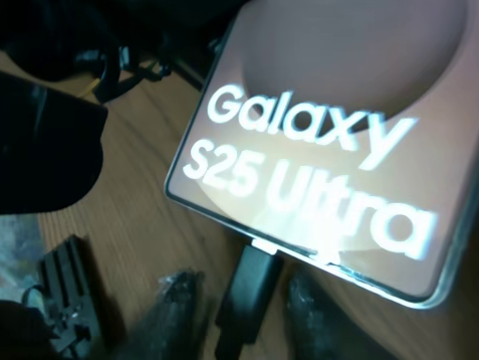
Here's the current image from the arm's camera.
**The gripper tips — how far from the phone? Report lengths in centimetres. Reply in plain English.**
The distance from the fingertips to the phone is 5 cm.

